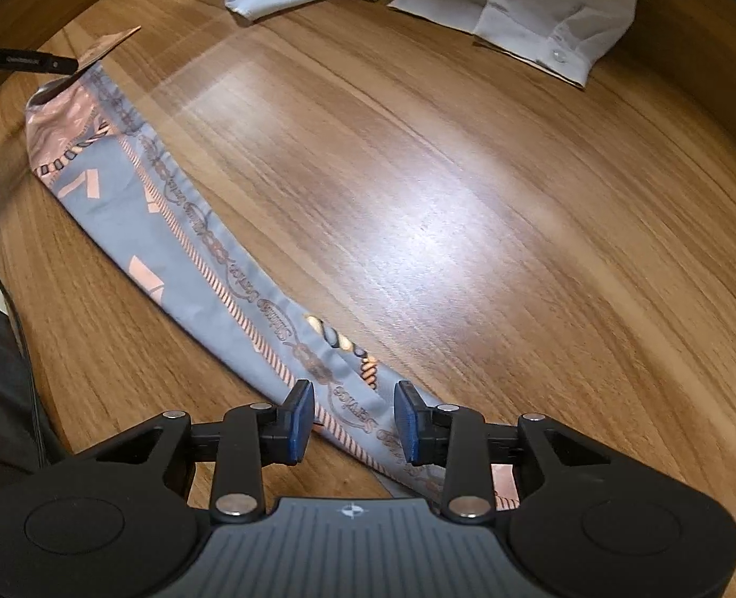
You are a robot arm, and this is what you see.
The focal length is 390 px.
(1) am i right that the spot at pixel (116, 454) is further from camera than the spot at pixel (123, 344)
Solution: No
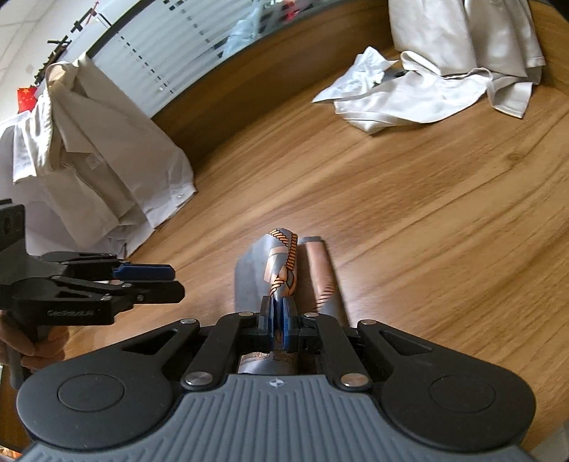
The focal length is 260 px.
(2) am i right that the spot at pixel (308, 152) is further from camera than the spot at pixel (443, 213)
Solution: Yes
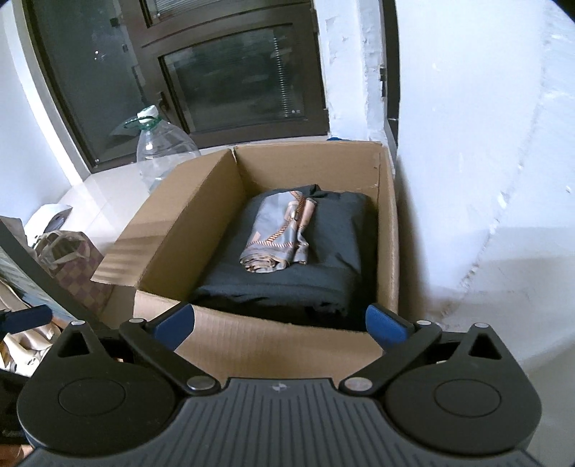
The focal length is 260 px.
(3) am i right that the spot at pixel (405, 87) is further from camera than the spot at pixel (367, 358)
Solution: Yes
